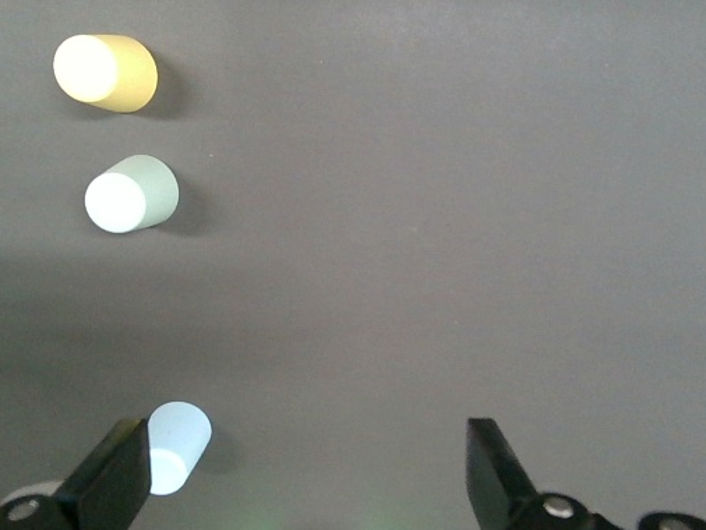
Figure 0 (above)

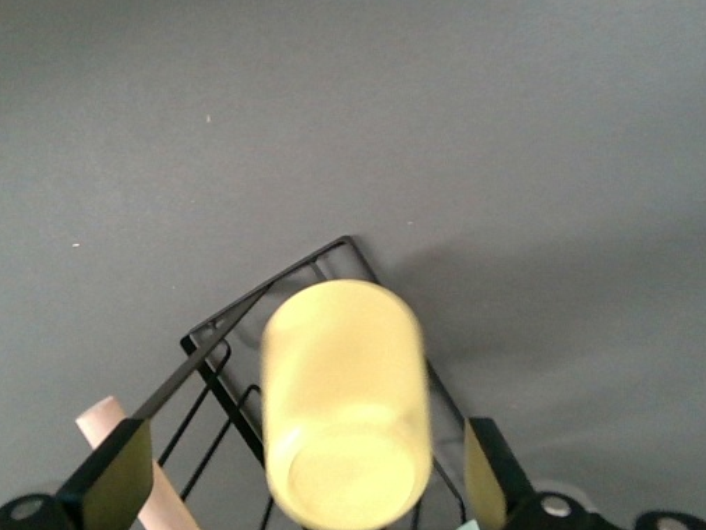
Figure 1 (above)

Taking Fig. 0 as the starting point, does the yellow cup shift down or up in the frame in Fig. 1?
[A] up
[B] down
[B] down

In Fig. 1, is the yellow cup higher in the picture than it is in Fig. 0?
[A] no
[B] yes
[A] no

